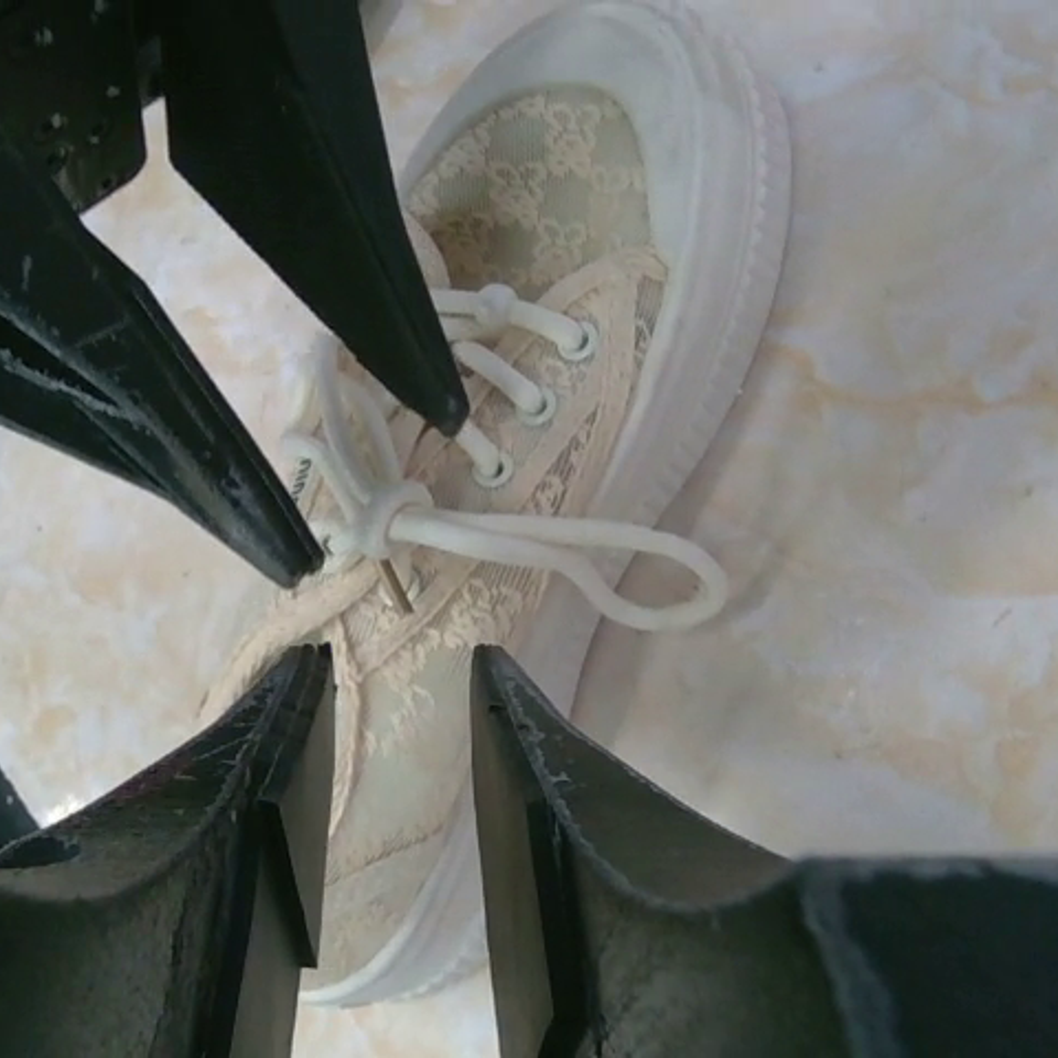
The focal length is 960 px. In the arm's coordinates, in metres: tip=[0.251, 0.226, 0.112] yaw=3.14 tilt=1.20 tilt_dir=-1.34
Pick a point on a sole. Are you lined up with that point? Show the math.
Sole: pixel (697, 364)
Where the gripper would land, going straight down: (618, 713)
Gap right in the image ~ 0.035 m
Gap up in the image ~ 0.070 m
Image right, in the arm's axes = (cos(yaw), sin(yaw)) = (cos(3.14), sin(3.14)) = (-1.000, 0.002)
Image up, in the arm's axes = (-sin(yaw), cos(yaw)) = (-0.002, -1.000)
Move = gap right * image right + gap up * image up = 0.035 * (-1.000, 0.002) + 0.070 * (-0.002, -1.000) = (-0.035, -0.070) m
Target = tip + move = (0.251, 0.226) + (-0.035, -0.070) = (0.216, 0.156) m
Distance to move = sqrt((-0.035)**2 + (-0.070)**2) = 0.078 m
Lined up (within 0.02 m)? 0.078 >= 0.02, so no
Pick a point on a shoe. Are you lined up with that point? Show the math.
Shoe: pixel (598, 170)
Where the gripper would land, going straight down: (618, 713)
Gap right in the image ~ 0.021 m, after correcting for the viewing angle (in raw pixels, the point is left of the landing spot)
Gap up in the image ~ 0.113 m
Image right, in the arm's axes = (cos(yaw), sin(yaw)) = (cos(3.14), sin(3.14)) = (-1.000, 0.002)
Image up, in the arm's axes = (-sin(yaw), cos(yaw)) = (-0.002, -1.000)
Move = gap right * image right + gap up * image up = 0.021 * (-1.000, 0.002) + 0.113 * (-0.002, -1.000) = (-0.021, -0.113) m
Target = tip + move = (0.251, 0.226) + (-0.021, -0.113) = (0.230, 0.113) m
Distance to move = sqrt((-0.021)**2 + (-0.113)**2) = 0.115 m
Lined up (within 0.02 m)? 0.115 >= 0.02, so no
